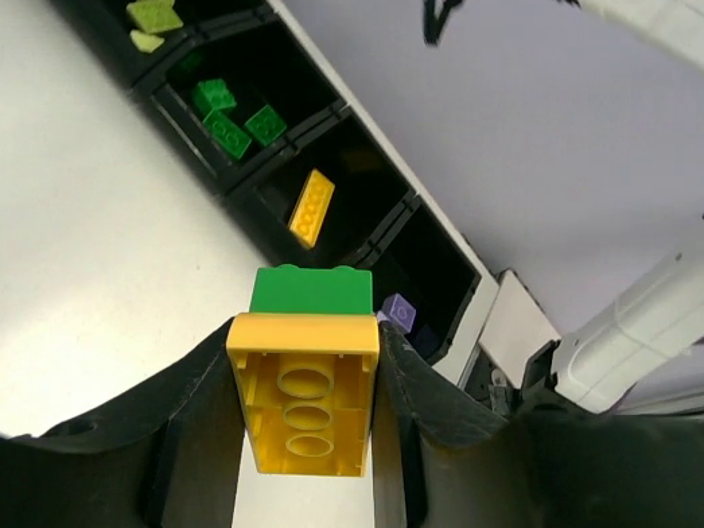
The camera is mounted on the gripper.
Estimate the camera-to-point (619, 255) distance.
Around 73.7 cm.

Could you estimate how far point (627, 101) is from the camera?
About 64.2 cm.

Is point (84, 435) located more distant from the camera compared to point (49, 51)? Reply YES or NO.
NO.

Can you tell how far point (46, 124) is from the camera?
Depth: 39.8 cm.

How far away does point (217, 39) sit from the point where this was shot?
45.6 cm or so.

